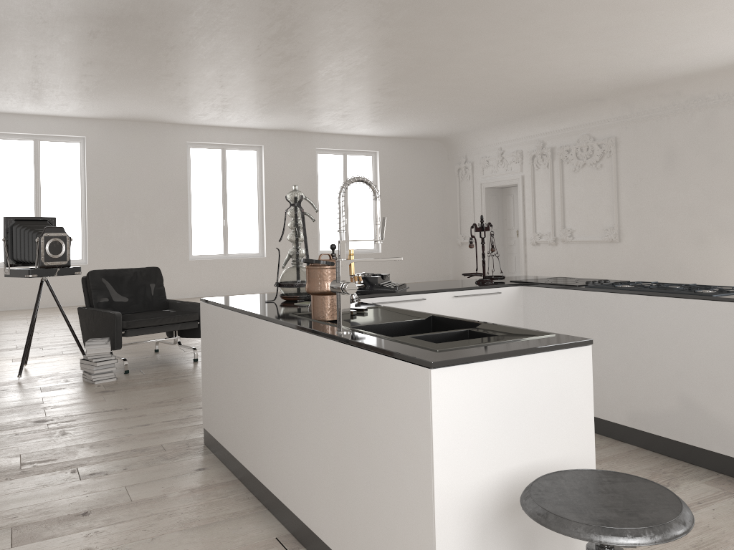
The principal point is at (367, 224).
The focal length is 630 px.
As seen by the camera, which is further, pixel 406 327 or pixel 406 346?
pixel 406 327

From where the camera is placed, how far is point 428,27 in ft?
25.8

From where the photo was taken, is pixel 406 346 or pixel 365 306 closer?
pixel 406 346

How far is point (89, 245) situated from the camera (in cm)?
1297

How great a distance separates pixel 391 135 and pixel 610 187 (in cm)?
573

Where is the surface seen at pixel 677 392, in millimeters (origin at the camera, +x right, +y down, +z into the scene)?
(1654, 894, 3372)

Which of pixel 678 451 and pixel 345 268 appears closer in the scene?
pixel 345 268

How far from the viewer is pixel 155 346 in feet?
23.3

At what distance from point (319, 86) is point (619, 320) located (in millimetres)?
7981

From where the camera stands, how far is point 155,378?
5.74 metres

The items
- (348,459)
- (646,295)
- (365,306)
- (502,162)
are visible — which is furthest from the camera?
(502,162)

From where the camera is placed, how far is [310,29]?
781cm

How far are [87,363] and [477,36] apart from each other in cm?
600

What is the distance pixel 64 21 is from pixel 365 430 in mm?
7007

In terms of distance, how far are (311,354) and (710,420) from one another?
7.10ft

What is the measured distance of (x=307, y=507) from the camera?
2488 millimetres

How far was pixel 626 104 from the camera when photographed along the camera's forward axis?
40.2ft

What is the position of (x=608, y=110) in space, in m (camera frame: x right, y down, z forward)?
(4.83, -2.28, 12.68)

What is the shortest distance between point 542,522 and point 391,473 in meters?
0.56

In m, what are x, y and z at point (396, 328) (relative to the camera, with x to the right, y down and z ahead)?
(0.12, 0.43, 2.64)

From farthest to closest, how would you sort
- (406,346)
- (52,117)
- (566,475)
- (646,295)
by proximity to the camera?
(52,117) > (646,295) > (406,346) > (566,475)

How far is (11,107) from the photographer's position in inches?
463

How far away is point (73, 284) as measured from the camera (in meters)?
12.8
